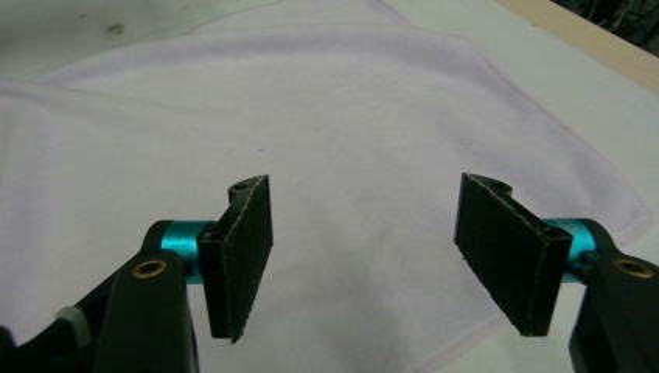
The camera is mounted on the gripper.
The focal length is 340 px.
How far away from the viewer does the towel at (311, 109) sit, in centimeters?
It's about 25.4 centimeters away.
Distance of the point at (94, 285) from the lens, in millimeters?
186 millimeters or so.
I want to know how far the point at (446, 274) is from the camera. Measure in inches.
Its depth is about 7.0 inches.
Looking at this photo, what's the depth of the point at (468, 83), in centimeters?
26.2 centimeters.
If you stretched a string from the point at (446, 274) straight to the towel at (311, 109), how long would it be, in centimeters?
14.9 centimeters or so.
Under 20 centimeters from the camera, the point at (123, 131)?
No.
